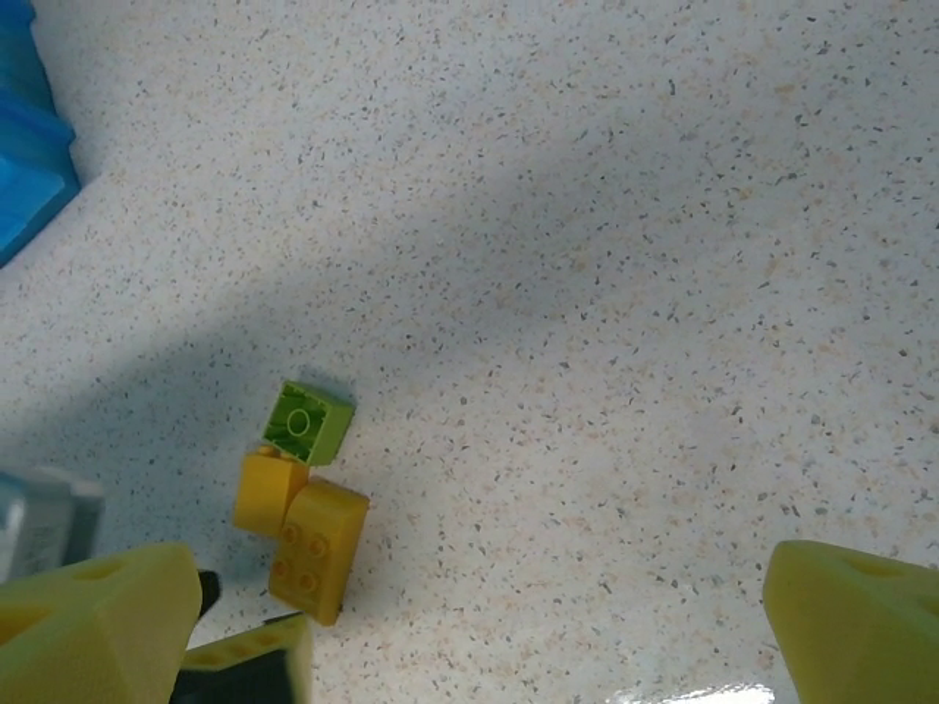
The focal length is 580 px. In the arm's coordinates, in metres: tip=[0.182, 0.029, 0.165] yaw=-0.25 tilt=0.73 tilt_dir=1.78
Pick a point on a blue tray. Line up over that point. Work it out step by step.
Blue tray: at (30, 162)
Where the gripper would land: (620, 504)
Offset right in the picture: about -0.346 m
Offset up in the picture: about 0.208 m
Picture right, in the arm's axes = (cos(yaw), sin(yaw)) = (cos(-0.25), sin(-0.25)) = (0.969, -0.247)
Picture up, in the arm's axes = (-sin(yaw), cos(yaw)) = (0.247, 0.969)
Move = offset right * picture right + offset up * picture up = -0.346 * (0.969, -0.247) + 0.208 * (0.247, 0.969) = (-0.284, 0.287) m
Goal = tip + move = (0.182, 0.029) + (-0.284, 0.287) = (-0.102, 0.316) m
Length of the move = sqrt((-0.284)^2 + 0.287^2) = 0.404 m
Lined up to begin with (within 0.02 m)? 0.404 >= 0.02, so no
